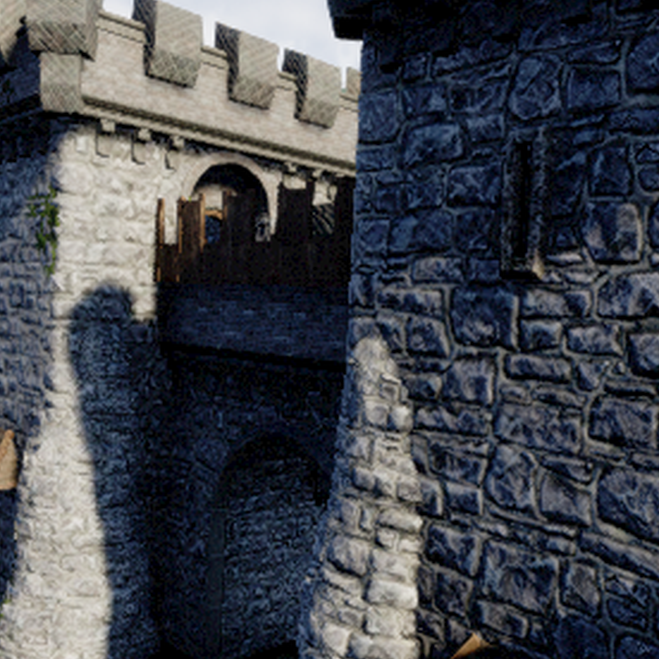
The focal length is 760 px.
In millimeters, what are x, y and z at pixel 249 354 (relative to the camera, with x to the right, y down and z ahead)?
(-1828, 606, 18236)

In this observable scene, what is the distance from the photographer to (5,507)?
21504 mm

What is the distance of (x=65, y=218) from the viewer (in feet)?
63.7

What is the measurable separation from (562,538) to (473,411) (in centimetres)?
197

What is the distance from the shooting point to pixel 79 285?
19.6 metres

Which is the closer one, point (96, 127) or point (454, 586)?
point (454, 586)

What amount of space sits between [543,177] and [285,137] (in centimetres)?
1500

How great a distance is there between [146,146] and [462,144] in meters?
12.5

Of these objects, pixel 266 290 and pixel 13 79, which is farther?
pixel 13 79

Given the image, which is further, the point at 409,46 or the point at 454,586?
the point at 409,46

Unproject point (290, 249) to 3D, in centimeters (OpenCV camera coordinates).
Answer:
(-80, -174, 1689)

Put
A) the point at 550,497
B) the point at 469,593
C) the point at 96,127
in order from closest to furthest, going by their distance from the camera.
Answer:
the point at 550,497
the point at 469,593
the point at 96,127

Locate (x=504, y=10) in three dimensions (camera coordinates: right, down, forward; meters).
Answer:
(2.28, -4.08, 9.74)

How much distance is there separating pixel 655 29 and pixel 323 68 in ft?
53.0

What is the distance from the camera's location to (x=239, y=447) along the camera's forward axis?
18.9 meters

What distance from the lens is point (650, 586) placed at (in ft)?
27.2

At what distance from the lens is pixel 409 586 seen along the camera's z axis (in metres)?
10.8

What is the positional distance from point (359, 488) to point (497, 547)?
2335mm

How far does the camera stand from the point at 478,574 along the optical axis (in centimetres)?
999

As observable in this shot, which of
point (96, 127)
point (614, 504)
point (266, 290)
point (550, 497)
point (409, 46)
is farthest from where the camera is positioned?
point (96, 127)

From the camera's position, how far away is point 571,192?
912 cm

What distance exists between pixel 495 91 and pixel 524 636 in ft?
23.0

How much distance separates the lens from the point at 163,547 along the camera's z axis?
21.7 meters
